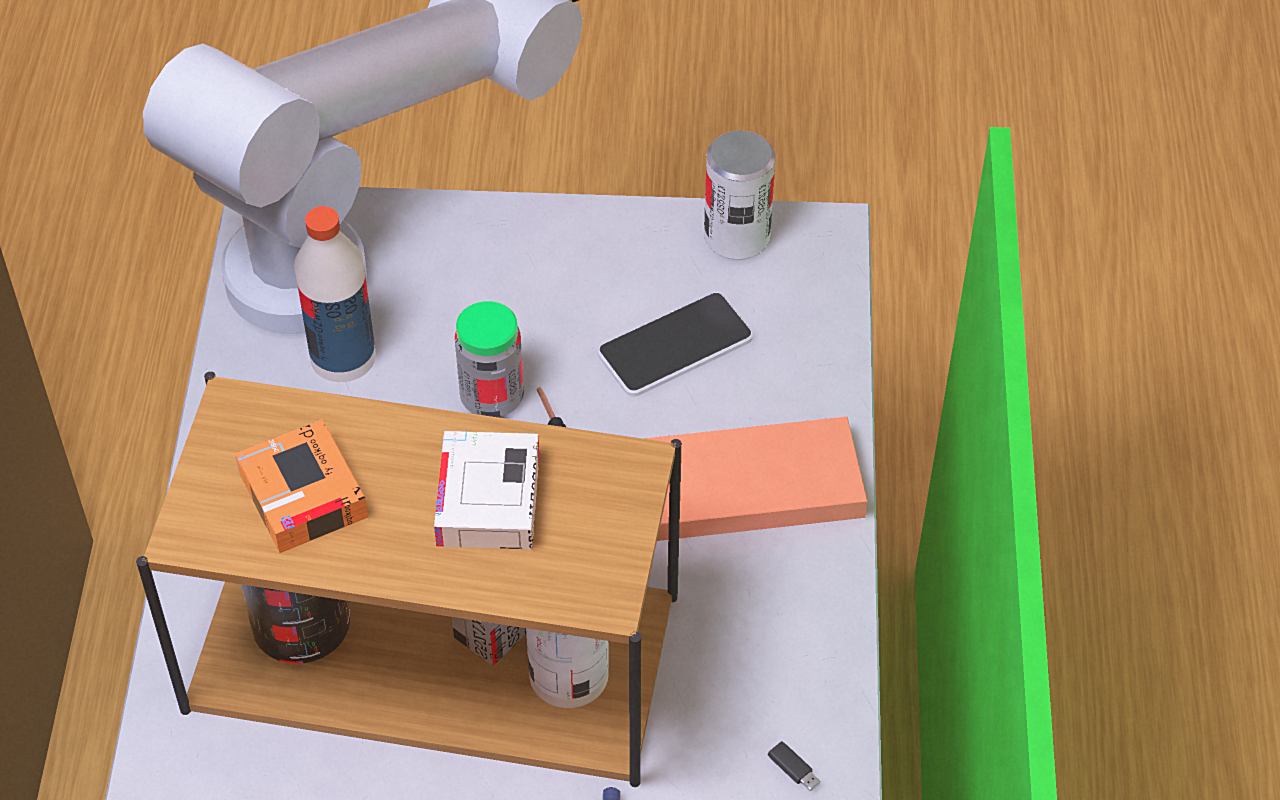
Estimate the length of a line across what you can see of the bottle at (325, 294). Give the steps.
True size ≈ 6.1 cm
Opposite edges: (300, 299), (366, 288)
Apparent size = √((366 - 300)² + (299 - 288)²) = 67 px
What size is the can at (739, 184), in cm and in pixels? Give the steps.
True size ≈ 13.1 cm
Opposite edges: (737, 259), (741, 131)
Apparent size = √((741 - 737)² + (259 - 131)²) = 128 px
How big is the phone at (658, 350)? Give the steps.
True size ≈ 14.1 cm
Opposite edges: (612, 373), (738, 313)
Apparent size = √((738 - 612)² + (373 - 313)²) = 140 px
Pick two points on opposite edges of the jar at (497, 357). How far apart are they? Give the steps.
True size ≈ 5.9 cm
Opposite edges: (457, 361), (521, 356)
Apparent size = √((521 - 457)² + (361 - 356)²) = 64 px
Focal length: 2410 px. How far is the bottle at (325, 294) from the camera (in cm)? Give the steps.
Distance from the camera = focal length × true size / apparent size = 2410 × 6.1 / 67 = 219.4 cm
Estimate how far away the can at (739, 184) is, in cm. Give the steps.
Distance from the camera = focal length × true size / apparent size = 2410 × 13.1 / 128 = 246.6 cm
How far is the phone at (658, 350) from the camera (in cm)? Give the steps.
Distance from the camera = focal length × true size / apparent size = 2410 × 14.1 / 140 = 242.7 cm
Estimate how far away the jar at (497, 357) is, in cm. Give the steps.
Distance from the camera = focal length × true size / apparent size = 2410 × 5.9 / 64 = 222.2 cm
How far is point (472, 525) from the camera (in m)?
1.873
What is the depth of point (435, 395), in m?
2.279
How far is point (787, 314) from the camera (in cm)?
234.0
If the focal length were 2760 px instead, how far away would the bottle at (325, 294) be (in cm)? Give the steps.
Distance from the camera = focal length × true size / apparent size = 2760 × 6.1 / 67 = 251.3 cm
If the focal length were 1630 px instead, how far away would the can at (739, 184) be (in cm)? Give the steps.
Distance from the camera = focal length × true size / apparent size = 1630 × 13.1 / 128 = 166.8 cm
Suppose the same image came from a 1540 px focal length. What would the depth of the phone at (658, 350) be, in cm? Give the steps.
Distance from the camera = focal length × true size / apparent size = 1540 × 14.1 / 140 = 155.1 cm
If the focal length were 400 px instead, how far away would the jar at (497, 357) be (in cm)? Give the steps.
Distance from the camera = focal length × true size / apparent size = 400 × 5.9 / 64 = 36.9 cm
